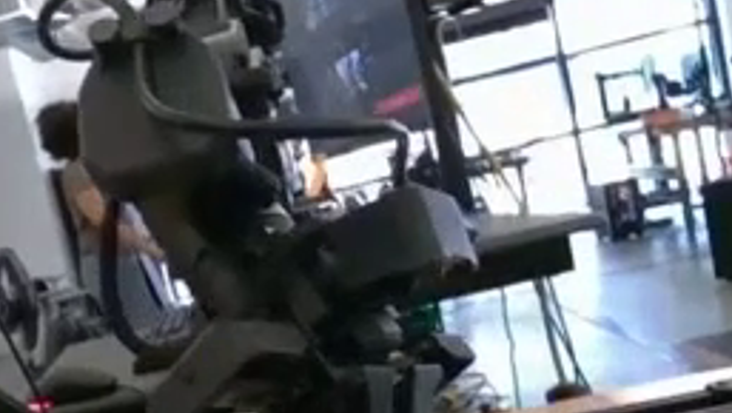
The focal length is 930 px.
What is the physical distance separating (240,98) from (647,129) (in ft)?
17.062

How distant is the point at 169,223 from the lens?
357mm

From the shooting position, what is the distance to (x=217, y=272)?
365 millimetres

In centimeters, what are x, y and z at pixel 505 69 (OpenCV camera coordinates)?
(71.1, -71.7, 532.2)

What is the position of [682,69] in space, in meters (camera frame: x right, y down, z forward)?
(1.680, -0.724, 5.602)

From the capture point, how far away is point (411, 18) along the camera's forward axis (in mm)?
1184

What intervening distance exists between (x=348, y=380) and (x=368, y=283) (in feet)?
0.126

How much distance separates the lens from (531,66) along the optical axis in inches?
211.06

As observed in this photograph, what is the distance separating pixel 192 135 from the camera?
0.339 metres

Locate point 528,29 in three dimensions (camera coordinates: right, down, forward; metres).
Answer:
(0.841, -0.943, 5.438)

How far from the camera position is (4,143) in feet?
16.254

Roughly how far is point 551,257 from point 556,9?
176.58 inches

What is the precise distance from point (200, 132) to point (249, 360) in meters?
0.085

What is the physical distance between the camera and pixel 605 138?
549.0 centimetres

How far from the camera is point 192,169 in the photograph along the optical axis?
13.37 inches

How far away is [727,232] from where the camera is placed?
5.033 metres
